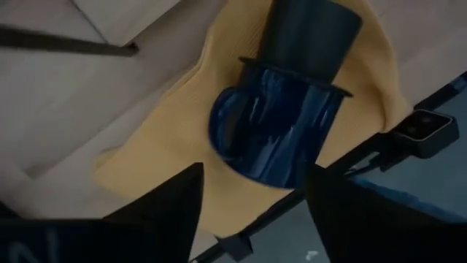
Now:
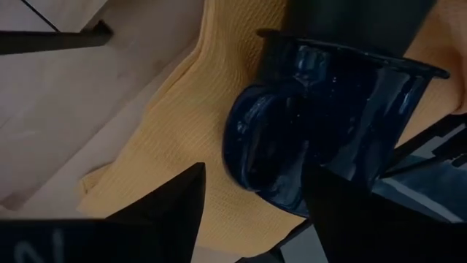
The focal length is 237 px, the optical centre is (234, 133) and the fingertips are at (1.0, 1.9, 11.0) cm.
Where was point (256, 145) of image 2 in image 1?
[232, 129]
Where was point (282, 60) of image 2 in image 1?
[252, 78]
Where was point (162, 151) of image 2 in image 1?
[163, 137]
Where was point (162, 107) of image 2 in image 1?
[167, 103]
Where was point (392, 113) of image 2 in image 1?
[320, 118]
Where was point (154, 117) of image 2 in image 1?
[159, 113]
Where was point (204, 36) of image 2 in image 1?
[203, 59]
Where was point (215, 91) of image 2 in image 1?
[206, 97]
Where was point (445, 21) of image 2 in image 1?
[366, 65]
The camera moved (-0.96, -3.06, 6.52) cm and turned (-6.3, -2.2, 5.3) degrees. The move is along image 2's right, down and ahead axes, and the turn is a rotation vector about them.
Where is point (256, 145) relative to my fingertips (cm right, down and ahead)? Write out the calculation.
Same point in image 1: (232, 129)
Lens distortion: small
Without the rotation = (232, 129) rotated by (6.3, 2.2, -5.3) degrees = (240, 103)
Disparity in y = 103 - 145 = -42 px
Pixels from centre = 103 - 133 = -30 px
Depth = (focal length * move down - pixels from centre * move ahead) / disparity = (237 * (-3.06) - (-30) * 6.52) / (-42) = (-725.22 - (-195.6)) / (-42) = -529.62 / (-42) = 12.6 cm
Right of the camera = (x - centre x) * depth / focal length = (256 - 234) * 12.6 / 237 = 1.2 cm
Down from the camera = (y - centre y) * depth / focal length = (145 - 133) * 12.6 / 237 = 0.6 cm
Offset = (right, down, depth) - fingertips = (1.2, 0.6, 12.6) - (1.0, 1.9, 11.0) = (0.2, -1.3, 1.6) cm
If I closed now, would that point be between the fingertips? no
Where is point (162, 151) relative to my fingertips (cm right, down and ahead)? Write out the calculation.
Same point in image 1: (163, 137)
Lens distortion: small
Without the rotation = (163, 137) rotated by (6.3, 2.2, -5.3) degrees = (172, 117)
Disparity in y = 117 - 151 = -34 px
Pixels from centre = 117 - 133 = -16 px
Depth = (focal length * move down - pixels from centre * move ahead) / disparity = (237 * (-3.06) - (-16) * 6.52) / (-34) = (-725.22 - (-104.32)) / (-34) = -620.9 / (-34) = 18.3 cm
Right of the camera = (x - centre x) * depth / focal length = (162 - 234) * 18.3 / 237 = -5.6 cm
Down from the camera = (y - centre y) * depth / focal length = (151 - 133) * 18.3 / 237 = 1.4 cm
Offset = (right, down, depth) - fingertips = (-5.6, 1.4, 18.3) - (1.0, 1.9, 11.0) = (-6.6, -0.5, 7.3) cm
If I closed now, would that point be between the fingertips? no
